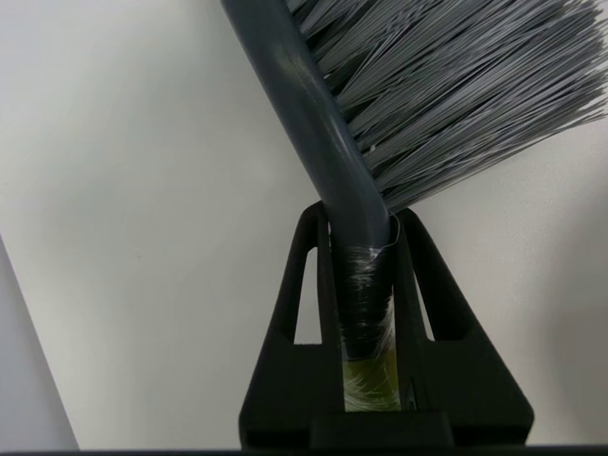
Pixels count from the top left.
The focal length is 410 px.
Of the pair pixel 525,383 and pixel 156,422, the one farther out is pixel 156,422.
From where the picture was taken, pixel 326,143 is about 10 cm away.
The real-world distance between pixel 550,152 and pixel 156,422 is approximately 21 cm.
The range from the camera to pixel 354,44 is 11 cm.
